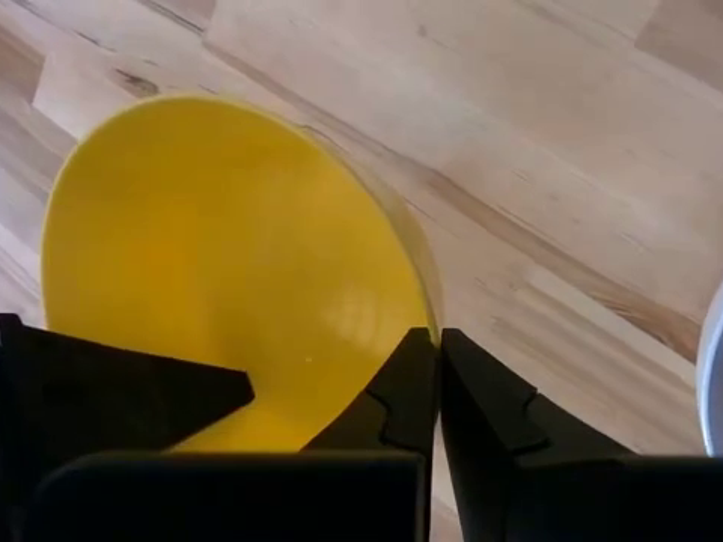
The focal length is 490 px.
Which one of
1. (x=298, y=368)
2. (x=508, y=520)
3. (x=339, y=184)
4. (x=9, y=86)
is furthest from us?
(x=9, y=86)

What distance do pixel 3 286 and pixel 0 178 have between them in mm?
76

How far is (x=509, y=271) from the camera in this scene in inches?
8.60

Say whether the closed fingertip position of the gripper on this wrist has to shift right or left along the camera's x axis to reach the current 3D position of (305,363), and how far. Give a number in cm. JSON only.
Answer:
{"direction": "left", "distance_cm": 3.5}

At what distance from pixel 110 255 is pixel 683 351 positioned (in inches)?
8.55

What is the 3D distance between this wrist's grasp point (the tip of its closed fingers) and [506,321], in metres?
0.125

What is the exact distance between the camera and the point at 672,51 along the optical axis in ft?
0.593

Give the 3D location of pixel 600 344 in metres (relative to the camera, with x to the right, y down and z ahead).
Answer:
(0.105, 0.032, 0.208)

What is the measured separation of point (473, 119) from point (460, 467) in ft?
0.554

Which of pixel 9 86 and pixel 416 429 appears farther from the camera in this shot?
pixel 9 86

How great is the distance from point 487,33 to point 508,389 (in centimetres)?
18.1

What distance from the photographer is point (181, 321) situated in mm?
160

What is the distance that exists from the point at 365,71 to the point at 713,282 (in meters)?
0.177

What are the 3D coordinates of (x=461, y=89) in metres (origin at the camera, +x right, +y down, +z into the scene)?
(0.045, -0.080, 0.214)

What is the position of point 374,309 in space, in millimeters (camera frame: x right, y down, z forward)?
(4, 11, 139)

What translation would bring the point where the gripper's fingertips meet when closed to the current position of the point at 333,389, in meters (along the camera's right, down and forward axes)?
(-0.026, 0.016, 0.043)

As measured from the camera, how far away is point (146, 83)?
0.280 meters

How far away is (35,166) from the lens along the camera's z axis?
12.76 inches

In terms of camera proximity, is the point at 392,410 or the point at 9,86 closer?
the point at 392,410

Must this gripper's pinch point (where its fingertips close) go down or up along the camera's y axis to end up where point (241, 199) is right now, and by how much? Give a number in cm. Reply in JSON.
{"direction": "up", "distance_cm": 4.1}

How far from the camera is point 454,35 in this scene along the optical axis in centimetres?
21.2

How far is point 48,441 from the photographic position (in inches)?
4.85

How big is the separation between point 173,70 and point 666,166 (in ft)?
0.814

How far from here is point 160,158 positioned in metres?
0.132

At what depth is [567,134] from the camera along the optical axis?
20.0 cm

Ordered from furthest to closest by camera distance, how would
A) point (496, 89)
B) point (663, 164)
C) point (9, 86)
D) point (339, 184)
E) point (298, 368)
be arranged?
1. point (9, 86)
2. point (496, 89)
3. point (663, 164)
4. point (298, 368)
5. point (339, 184)

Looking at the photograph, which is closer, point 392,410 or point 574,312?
point 392,410
